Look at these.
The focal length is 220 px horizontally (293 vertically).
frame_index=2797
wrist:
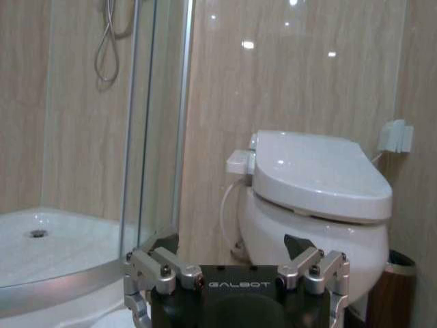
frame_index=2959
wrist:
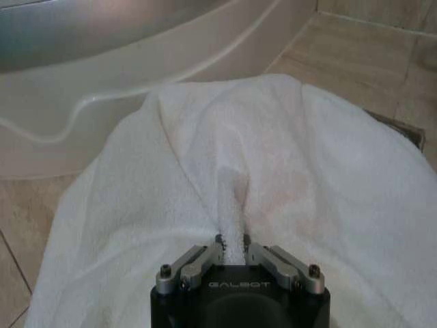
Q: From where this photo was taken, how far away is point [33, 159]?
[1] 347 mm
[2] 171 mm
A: [1] 347 mm
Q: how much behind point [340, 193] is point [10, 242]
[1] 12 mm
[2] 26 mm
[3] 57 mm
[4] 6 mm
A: [3] 57 mm
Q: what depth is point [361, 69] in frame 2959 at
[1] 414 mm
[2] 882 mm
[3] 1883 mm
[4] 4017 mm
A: [1] 414 mm
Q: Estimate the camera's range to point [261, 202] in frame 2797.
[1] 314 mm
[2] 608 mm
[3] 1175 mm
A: [2] 608 mm
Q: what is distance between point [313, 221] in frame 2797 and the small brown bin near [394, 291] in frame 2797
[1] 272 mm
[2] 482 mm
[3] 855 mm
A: [2] 482 mm
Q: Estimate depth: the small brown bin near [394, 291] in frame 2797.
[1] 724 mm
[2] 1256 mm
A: [1] 724 mm
